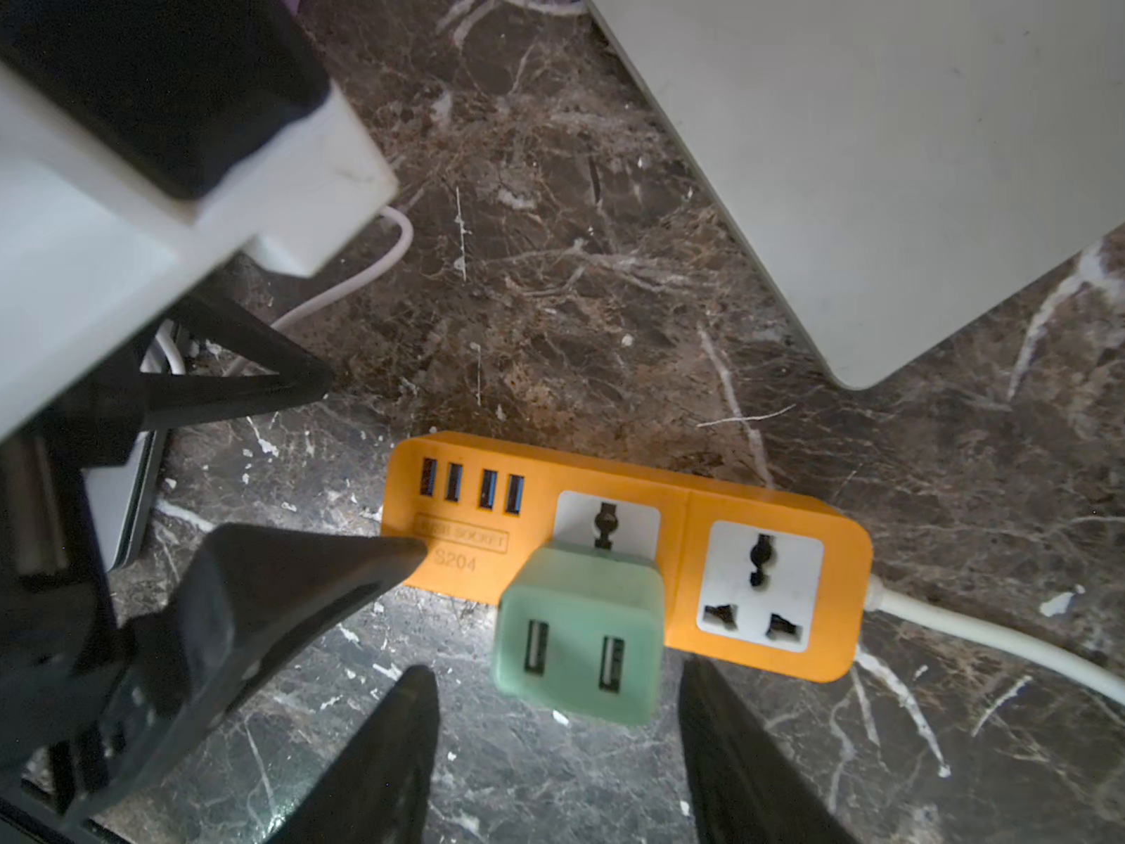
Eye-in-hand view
From the image, the width of the pale green block is estimated at 0.040 m.
Between the pale green block and the orange power strip, the one that comes first in depth is the pale green block.
The direct distance between the orange power strip @ (688, 526) and the pale green block @ (576, 636) works out to 0.057 m.
